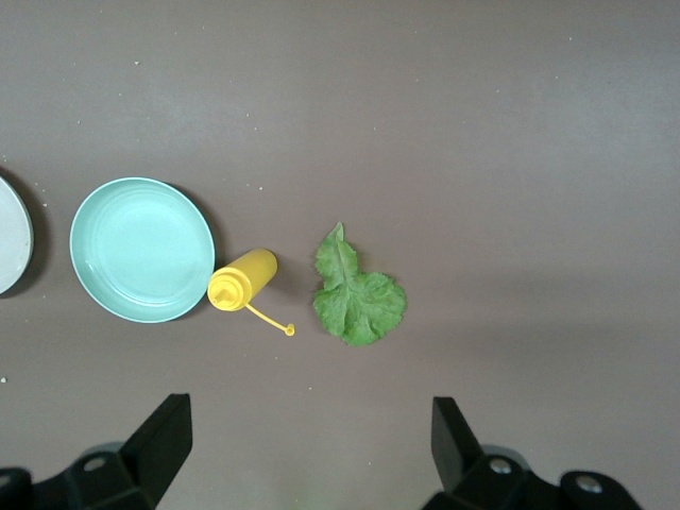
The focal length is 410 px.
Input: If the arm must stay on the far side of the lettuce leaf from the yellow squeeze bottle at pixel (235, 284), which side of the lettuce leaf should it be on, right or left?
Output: Right.
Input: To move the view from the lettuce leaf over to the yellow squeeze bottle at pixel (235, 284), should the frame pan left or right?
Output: Left.
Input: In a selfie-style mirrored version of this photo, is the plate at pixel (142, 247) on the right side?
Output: Yes.
